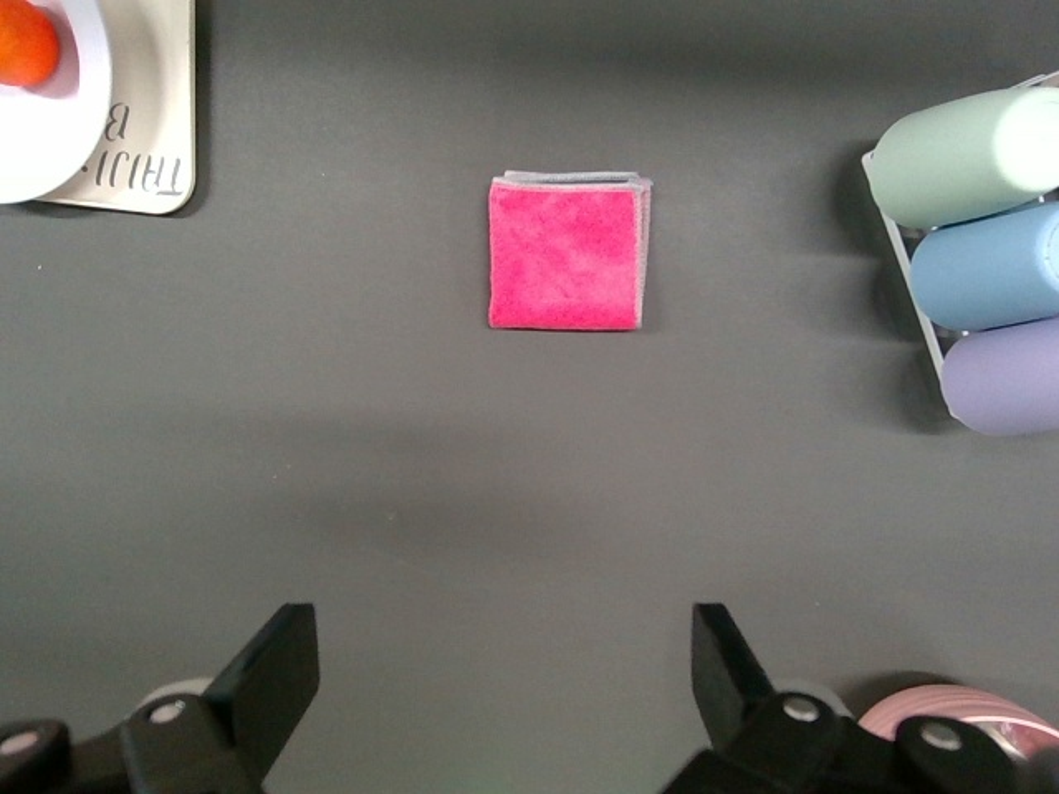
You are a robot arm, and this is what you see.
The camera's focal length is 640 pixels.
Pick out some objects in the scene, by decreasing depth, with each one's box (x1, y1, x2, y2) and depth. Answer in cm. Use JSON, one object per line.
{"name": "white plate", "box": [0, 0, 113, 203], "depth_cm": 53.5}
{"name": "beige tray", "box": [40, 0, 195, 215], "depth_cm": 53.1}
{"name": "pink bowl", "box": [860, 685, 1059, 758], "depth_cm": 51.4}
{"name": "pink folded cloth", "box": [488, 172, 652, 331], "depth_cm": 50.2}

